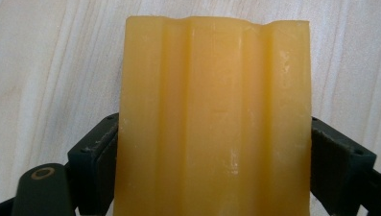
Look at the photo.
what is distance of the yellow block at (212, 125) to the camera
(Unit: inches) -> Around 2.6in.
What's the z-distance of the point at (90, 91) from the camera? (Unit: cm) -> Maybe 10.9cm.
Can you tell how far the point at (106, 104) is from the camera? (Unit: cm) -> Depth: 10.8cm.
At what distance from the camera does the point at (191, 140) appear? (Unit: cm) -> About 6.6cm.
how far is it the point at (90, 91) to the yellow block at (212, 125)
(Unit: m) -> 0.074m or so.
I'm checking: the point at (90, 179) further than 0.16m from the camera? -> No
